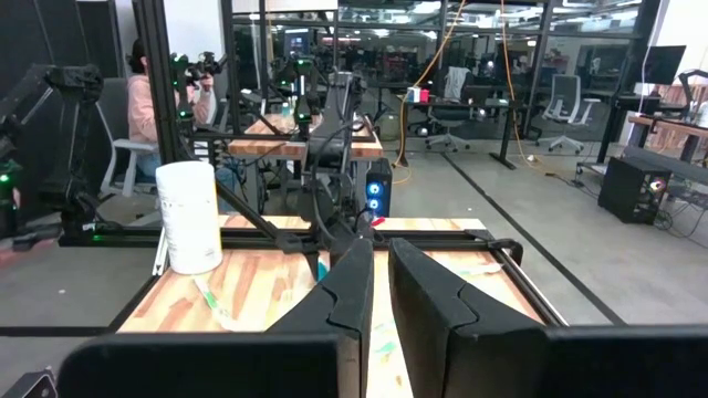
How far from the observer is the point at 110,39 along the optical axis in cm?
356.5

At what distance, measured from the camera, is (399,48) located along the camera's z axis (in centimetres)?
423.5

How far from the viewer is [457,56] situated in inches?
169.27

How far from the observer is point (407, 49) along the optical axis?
13.889 feet

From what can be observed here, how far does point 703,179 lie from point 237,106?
3145 mm

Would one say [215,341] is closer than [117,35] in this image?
Yes

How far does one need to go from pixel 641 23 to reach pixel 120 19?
215.49 inches

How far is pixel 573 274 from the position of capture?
213.1 cm

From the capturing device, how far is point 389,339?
58.0 centimetres

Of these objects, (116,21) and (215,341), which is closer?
(215,341)

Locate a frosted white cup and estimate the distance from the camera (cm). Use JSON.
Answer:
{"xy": [188, 216], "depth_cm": 68.7}

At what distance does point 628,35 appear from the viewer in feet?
12.913

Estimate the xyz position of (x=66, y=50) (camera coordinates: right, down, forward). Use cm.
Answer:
(-233.0, -121.0, 294.2)

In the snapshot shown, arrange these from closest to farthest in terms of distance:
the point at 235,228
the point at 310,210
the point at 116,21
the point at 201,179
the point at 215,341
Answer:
the point at 215,341, the point at 310,210, the point at 201,179, the point at 235,228, the point at 116,21

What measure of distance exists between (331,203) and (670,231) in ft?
10.823

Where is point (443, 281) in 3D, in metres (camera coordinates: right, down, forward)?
(0.020, 0.018, 0.078)

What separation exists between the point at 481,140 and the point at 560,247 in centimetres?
256.5

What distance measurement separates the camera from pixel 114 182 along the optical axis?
7.786ft
